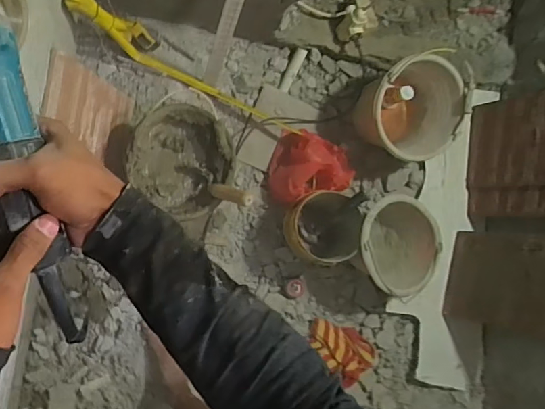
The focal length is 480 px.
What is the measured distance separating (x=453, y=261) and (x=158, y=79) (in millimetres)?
958

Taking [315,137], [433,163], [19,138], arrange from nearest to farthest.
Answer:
[19,138], [315,137], [433,163]

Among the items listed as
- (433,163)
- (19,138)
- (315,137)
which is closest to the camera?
(19,138)

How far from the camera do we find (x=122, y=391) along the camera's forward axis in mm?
1233

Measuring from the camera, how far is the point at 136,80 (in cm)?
127.1

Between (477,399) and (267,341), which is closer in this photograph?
(267,341)

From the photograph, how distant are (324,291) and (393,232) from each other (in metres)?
0.25

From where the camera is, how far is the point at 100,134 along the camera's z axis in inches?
44.24

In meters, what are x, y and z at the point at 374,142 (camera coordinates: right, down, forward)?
(0.266, -0.169, 1.367)

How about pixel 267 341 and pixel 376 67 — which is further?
pixel 376 67

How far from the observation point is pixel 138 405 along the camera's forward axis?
125.1 cm

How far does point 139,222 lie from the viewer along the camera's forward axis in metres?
0.37

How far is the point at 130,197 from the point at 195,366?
0.14 metres

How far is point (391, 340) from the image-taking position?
1.43 m

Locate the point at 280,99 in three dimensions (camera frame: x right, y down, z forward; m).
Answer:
(0.015, -0.298, 1.373)

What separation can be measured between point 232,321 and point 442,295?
116.9 centimetres

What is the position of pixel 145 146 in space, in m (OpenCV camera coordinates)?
(-0.314, -0.143, 1.137)

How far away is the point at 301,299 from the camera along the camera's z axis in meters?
1.39

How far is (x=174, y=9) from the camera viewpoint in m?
1.23

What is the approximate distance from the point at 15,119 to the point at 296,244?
0.98m

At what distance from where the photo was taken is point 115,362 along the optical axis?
1.23 m

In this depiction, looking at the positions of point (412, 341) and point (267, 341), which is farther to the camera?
point (412, 341)

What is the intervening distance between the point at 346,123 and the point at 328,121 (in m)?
0.06
